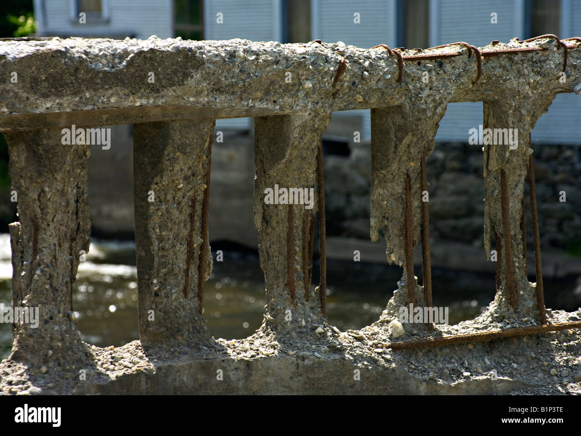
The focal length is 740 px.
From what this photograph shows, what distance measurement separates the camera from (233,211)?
13.9 m

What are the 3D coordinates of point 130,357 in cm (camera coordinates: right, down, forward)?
(-94, 82, 435)

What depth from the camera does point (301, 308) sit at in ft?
15.8

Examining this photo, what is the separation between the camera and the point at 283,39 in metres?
13.3

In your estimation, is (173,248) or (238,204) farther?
(238,204)

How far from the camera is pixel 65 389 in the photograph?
13.1 feet

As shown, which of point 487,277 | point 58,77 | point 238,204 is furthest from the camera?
point 238,204

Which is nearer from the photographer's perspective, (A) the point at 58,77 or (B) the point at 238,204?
(A) the point at 58,77

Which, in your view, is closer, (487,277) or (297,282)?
(297,282)

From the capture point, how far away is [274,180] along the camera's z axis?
4722mm

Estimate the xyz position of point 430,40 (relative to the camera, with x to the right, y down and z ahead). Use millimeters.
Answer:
(2279, -2890, 12021)

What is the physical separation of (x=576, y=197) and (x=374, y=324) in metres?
7.41

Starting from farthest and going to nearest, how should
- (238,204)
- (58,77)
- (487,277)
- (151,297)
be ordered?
(238,204), (487,277), (151,297), (58,77)

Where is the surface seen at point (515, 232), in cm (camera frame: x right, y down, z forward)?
(162, 10, 529)

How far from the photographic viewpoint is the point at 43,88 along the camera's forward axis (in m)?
3.70

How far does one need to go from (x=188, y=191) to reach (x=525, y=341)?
2681 millimetres

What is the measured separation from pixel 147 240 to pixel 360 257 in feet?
29.9

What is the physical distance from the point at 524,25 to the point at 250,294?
19.6ft

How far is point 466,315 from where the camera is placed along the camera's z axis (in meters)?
10.5

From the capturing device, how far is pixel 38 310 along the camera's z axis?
4075mm

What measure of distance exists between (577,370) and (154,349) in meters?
2.99

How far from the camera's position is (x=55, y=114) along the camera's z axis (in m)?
3.82

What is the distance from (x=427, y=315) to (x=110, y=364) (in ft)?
6.97
